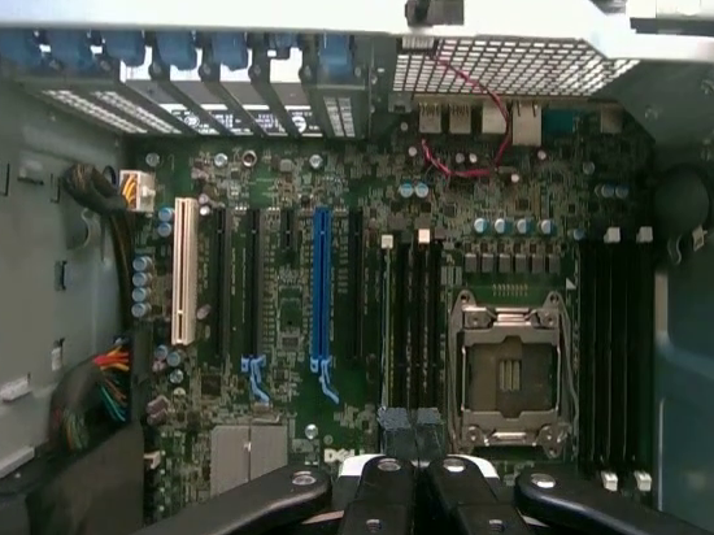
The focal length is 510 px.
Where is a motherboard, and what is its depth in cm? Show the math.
Position in the image: (378, 294)
Edges: (139, 329), (579, 294)
Size in the image = √((579 − 139)² + (329 − 294)²) = 441 px
True size ≈ 27.2 cm
Depth = focal length × true size ÷ size in the image = 510 × 27.2 ÷ 441 = 31.5 cm
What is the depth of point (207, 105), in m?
0.251
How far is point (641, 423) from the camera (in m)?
0.319
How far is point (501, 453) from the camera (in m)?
0.318
